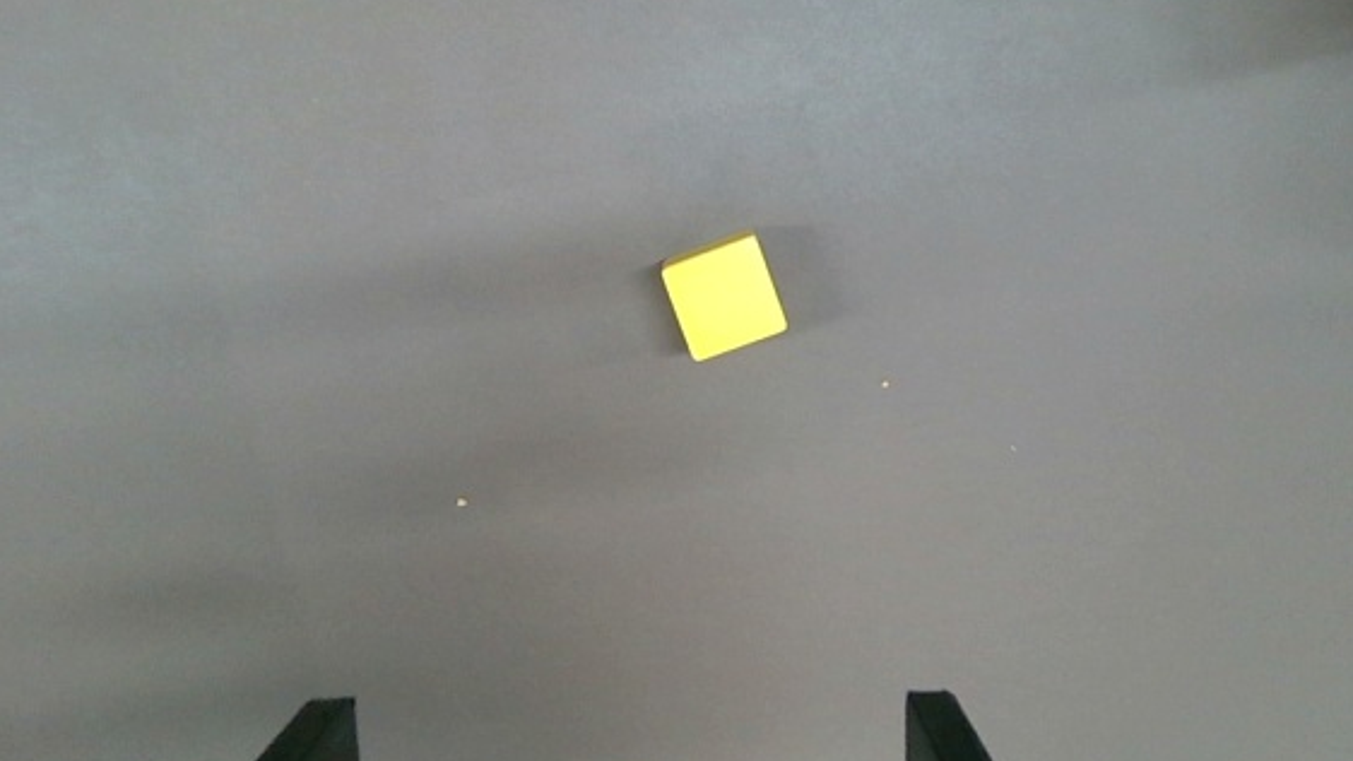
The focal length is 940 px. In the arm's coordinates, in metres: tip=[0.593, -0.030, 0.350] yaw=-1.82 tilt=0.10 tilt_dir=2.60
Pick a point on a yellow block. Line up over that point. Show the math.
Yellow block: at (723, 295)
Spot straight below the gripper: (686, 347)
Offset right in the picture ≈ 0.020 m
Offset up in the picture ≈ 0.034 m
Picture right, in the arm's axes = (cos(yaw), sin(yaw)) = (cos(-1.82), sin(-1.82)) = (-0.247, -0.969)
Picture up, in the arm's axes = (-sin(yaw), cos(yaw)) = (0.969, -0.247)
Move = offset right · picture right + offset up · picture up = 0.020 · (-0.247, -0.969) + 0.034 · (0.969, -0.247) = (0.028, -0.028) m
New position = tip + move = (0.593, -0.030) + (0.028, -0.028) = (0.621, -0.058) m
Distance to move = √(0.028² + (-0.028)²) = 0.040 m
Already lined up (within 0.02 m)? 0.040 ≥ 0.02, so no
